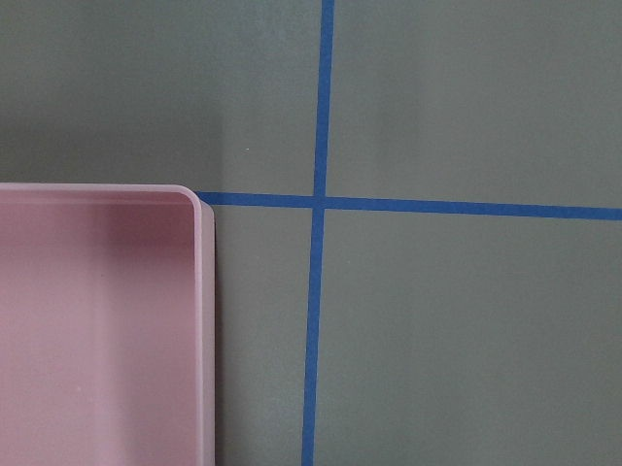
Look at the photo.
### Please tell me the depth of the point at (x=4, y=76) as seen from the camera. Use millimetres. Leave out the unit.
355

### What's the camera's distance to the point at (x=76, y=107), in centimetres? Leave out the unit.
36.0

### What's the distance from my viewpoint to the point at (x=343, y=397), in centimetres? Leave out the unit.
38.6

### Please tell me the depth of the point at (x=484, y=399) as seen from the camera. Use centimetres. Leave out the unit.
39.2

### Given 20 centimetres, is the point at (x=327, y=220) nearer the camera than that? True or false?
False

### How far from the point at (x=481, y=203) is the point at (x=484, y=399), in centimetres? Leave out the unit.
17.1

